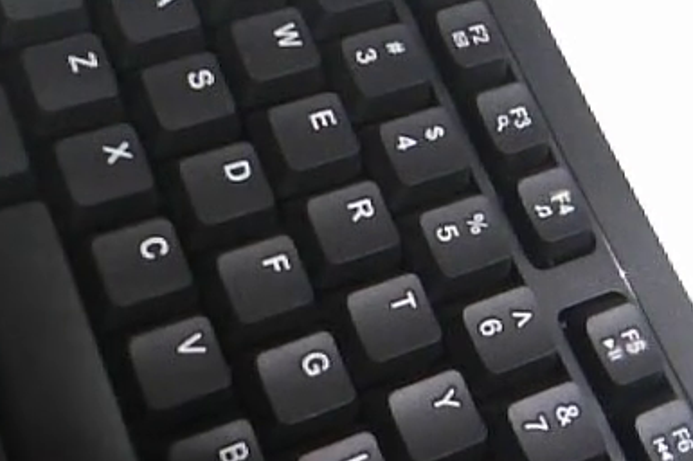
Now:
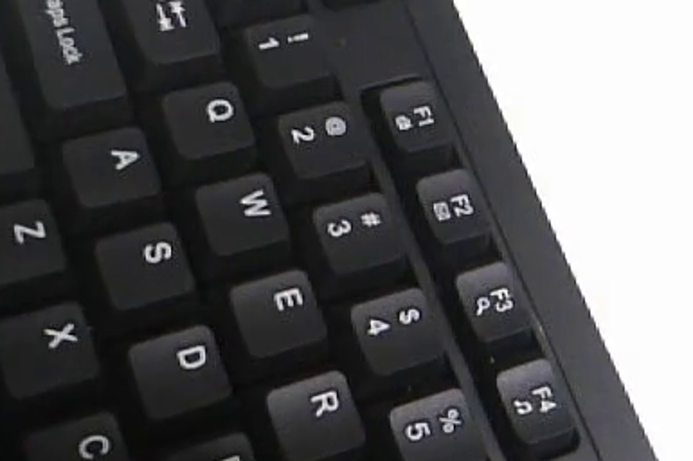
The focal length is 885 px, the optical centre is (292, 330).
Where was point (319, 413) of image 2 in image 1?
[356, 216]
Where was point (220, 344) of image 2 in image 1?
[262, 161]
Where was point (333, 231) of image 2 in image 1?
[361, 58]
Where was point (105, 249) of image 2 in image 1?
[151, 75]
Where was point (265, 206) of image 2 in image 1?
[297, 37]
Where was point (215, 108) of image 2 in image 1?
out of view
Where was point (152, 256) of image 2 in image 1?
[196, 82]
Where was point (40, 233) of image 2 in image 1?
[93, 63]
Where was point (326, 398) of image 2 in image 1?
[362, 204]
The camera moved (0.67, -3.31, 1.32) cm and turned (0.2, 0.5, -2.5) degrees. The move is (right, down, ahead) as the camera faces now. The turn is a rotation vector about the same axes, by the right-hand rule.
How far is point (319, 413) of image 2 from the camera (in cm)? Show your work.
Same point in image 1: (356, 216)
Lens distortion: small
Corrected for the turn = (356, 216) rotated by (-0.2, -0.5, 2.5) degrees = (353, 222)
Shift in y = 222 − 413 = -191 px
Pixels from centre = 222 − 330 = -108 px
Depth = (focal length × move down − pixels from centre × move ahead) ÷ shift = (885 × (-3.31) − (-108) × 1.32) ÷ (-191) = (-2929.35 − (-142.56)) ÷ (-191) = -2786.79 ÷ (-191) = 14.6 cm
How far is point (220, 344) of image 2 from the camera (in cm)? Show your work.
Same point in image 1: (262, 161)
Lens distortion: small
Corrected for the turn = (262, 161) rotated by (-0.2, -0.5, 2.5) degrees = (262, 163)
Shift in y = 163 − 344 = -181 px
Pixels from centre = 163 − 330 = -167 px
Depth = (focal length × move down − pixels from centre × move ahead) ÷ shift = (885 × (-3.31) − (-167) × 1.32) ÷ (-181) = (-2929.35 − (-220.44)) ÷ (-181) = -2708.91 ÷ (-181) = 15.0 cm
